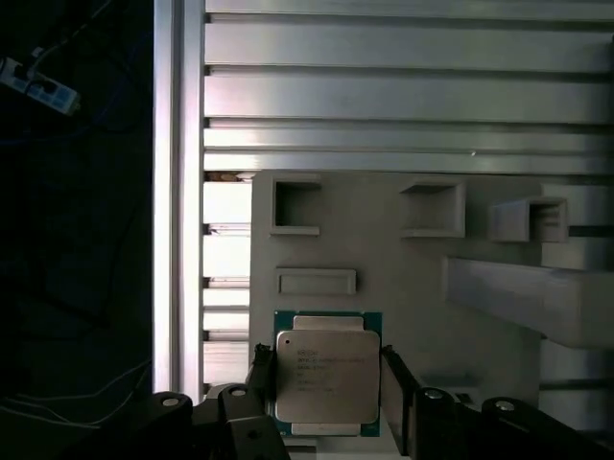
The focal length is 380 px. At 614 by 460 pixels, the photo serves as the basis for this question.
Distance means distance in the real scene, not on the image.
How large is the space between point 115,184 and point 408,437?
115.9cm

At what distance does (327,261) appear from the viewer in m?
0.277

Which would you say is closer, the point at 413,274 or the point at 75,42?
the point at 413,274

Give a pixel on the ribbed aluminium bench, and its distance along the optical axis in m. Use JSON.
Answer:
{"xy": [383, 95], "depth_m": 0.285}

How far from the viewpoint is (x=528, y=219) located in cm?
24.3

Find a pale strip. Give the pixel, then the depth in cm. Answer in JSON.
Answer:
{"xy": [43, 85], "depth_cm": 107.8}

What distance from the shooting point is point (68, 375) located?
3.599ft

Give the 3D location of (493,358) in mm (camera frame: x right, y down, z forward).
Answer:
(140, 91, 281)

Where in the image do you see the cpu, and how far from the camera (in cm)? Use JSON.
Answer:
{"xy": [326, 374], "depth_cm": 15.3}

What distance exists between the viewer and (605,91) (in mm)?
288

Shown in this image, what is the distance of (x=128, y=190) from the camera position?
1.093 m

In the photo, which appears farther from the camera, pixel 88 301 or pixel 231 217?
pixel 88 301

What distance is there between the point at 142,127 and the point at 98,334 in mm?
615

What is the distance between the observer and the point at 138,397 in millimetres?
1101

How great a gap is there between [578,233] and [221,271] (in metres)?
0.274

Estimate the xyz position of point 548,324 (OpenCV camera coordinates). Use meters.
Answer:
(0.099, 0.035, 0.153)

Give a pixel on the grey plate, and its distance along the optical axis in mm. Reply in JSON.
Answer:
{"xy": [403, 278], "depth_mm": 279}

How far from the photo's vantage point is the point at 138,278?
43.01 inches

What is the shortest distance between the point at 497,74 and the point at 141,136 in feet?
3.393

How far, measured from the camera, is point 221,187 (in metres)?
0.282

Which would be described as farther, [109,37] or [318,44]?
[109,37]
